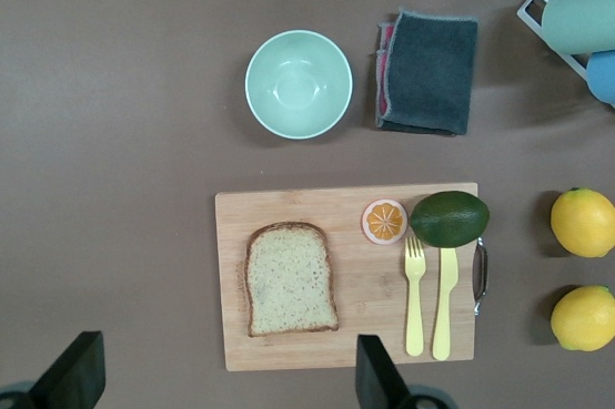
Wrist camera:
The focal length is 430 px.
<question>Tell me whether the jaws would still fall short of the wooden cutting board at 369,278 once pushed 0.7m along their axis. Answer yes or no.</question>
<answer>no</answer>
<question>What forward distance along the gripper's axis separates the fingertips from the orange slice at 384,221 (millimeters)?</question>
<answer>369</answer>
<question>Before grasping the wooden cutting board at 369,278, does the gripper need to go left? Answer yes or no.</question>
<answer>no</answer>
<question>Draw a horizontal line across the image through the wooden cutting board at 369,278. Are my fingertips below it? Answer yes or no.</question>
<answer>yes</answer>
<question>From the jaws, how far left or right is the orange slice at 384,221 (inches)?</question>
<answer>6.6 right</answer>
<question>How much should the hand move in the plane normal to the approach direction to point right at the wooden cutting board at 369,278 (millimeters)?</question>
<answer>151 right, then 99 down</answer>
